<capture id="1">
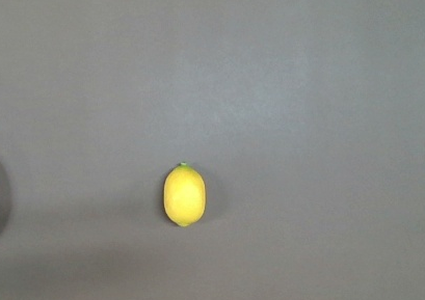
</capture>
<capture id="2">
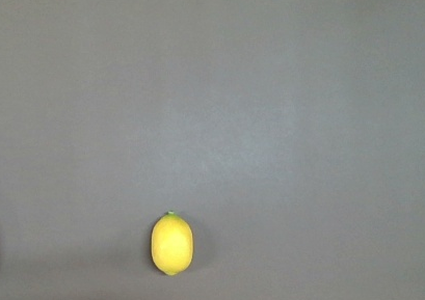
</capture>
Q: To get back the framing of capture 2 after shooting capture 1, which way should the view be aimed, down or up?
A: up
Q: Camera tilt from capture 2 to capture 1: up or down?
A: down
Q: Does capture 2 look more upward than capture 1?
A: yes
